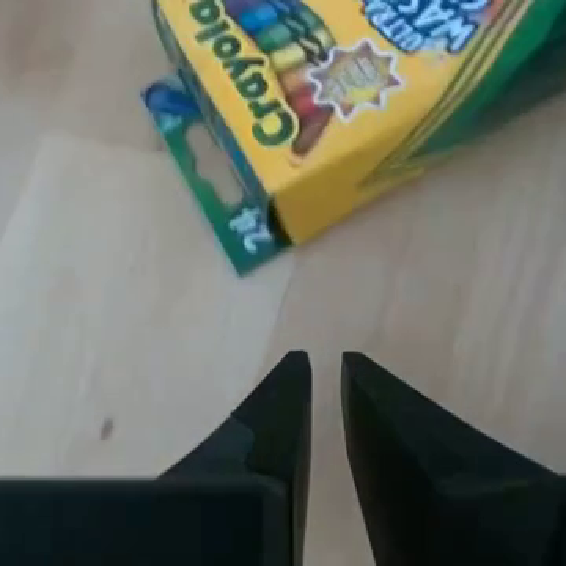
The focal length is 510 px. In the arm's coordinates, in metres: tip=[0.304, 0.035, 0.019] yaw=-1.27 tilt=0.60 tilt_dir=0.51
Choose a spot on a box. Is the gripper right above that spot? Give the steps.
Box: at (337, 88)
Going straight down, the gripper lands at: (334, 383)
Gap right in the picture ≈ 0.004 m
Gap up in the picture ≈ 0.068 m
Picture right, in the arm's axes = (cos(yaw), sin(yaw)) = (cos(-1.27), sin(-1.27)) = (0.296, -0.955)
Picture up, in the arm's axes = (-sin(yaw), cos(yaw)) = (0.955, 0.296)
Move = gap right × picture right + gap up × picture up = 0.004 × (0.296, -0.955) + 0.068 × (0.955, 0.296) = (0.066, 0.016) m
Goal = tip + move = (0.304, 0.035) + (0.066, 0.016) = (0.370, 0.051) m
Distance to move = √(0.066² + 0.016²) = 0.068 m
Lined up (within 0.02 m)? 0.068 ≥ 0.02, so no
